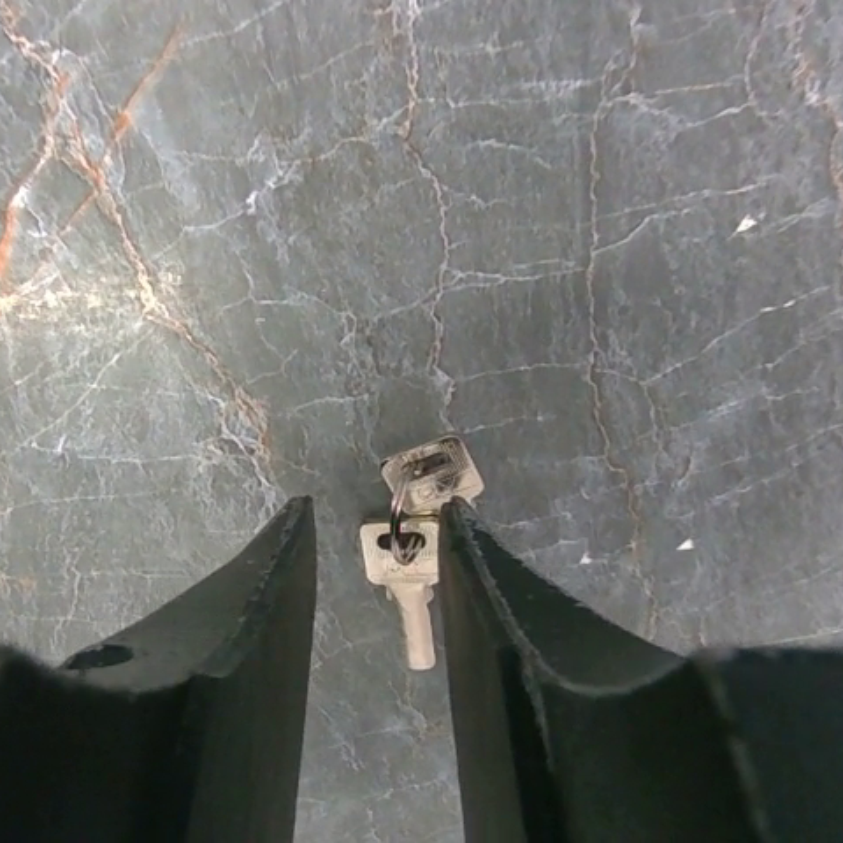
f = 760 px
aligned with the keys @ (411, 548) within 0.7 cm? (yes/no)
no
